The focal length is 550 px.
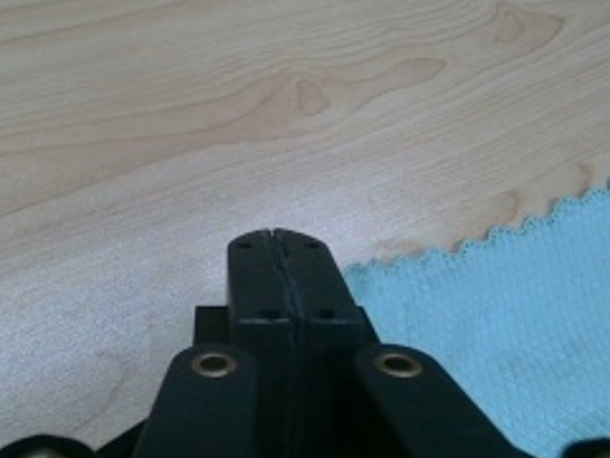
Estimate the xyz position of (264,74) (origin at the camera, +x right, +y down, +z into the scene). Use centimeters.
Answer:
(-1.4, -5.2, 18.8)

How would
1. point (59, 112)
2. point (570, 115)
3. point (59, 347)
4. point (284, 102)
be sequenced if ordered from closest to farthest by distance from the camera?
point (59, 347) < point (59, 112) < point (284, 102) < point (570, 115)

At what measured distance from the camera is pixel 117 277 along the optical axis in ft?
0.45

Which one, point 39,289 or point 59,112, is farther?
point 59,112

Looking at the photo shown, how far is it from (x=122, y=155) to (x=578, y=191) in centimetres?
15.0

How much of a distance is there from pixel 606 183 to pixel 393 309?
0.10m

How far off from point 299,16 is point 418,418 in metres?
0.17

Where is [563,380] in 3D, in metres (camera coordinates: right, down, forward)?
(0.070, 0.042, 0.162)

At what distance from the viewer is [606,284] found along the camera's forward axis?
0.600 ft

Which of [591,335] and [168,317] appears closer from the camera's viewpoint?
[168,317]

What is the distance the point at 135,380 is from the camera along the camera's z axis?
0.13 metres

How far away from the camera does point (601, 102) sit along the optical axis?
22.7 cm

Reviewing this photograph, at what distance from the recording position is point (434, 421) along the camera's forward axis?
6.5 cm

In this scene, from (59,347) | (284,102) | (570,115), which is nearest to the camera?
(59,347)

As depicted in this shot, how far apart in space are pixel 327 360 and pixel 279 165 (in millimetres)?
96

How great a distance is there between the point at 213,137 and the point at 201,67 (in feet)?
0.10

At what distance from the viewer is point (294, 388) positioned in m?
0.08

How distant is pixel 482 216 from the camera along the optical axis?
183 mm

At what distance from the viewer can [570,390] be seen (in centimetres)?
16.1

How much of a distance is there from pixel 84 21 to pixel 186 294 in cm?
10.4

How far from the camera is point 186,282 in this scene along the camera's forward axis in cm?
14.4

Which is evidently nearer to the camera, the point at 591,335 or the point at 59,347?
the point at 59,347

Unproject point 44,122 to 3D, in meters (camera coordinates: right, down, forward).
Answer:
(-0.078, -0.032, 0.155)
